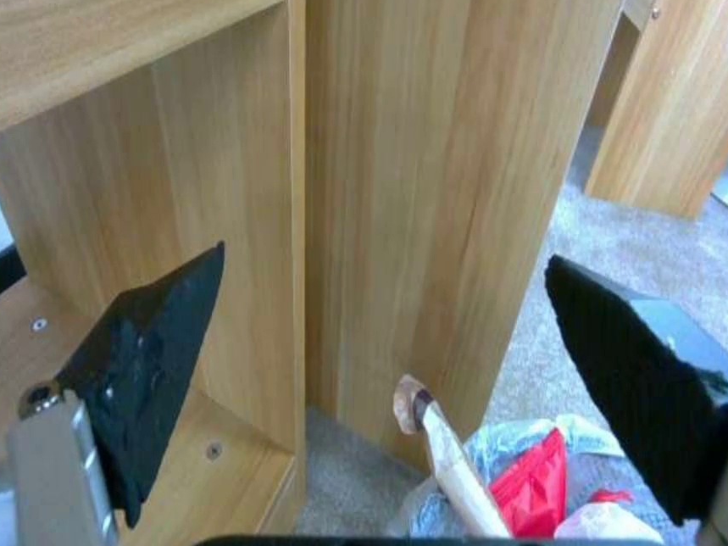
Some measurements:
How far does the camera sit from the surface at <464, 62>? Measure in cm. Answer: 27.6 cm or so.
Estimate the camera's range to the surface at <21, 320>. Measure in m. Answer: Its depth is about 0.468 m.
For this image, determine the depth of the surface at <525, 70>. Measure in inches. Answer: Approximately 10.4 in.
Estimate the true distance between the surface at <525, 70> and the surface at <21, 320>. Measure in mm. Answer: That's roughly 559 mm.
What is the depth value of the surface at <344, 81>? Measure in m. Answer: Maybe 0.320 m.
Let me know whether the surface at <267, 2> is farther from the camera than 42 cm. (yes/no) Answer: no
